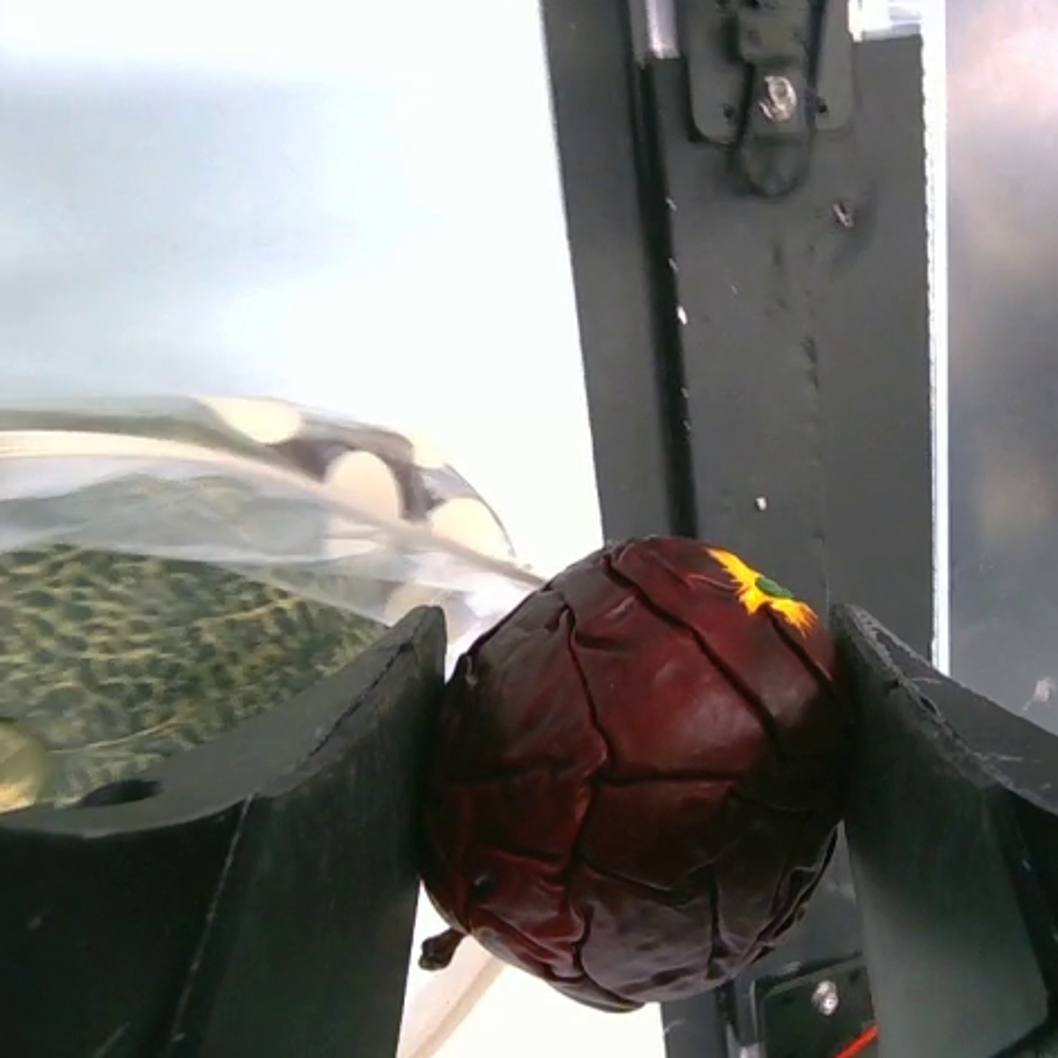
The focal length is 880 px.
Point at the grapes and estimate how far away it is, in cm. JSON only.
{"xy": [625, 722], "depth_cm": 10.7}
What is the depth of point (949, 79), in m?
0.374
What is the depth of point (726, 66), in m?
0.338
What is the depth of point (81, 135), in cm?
28.8
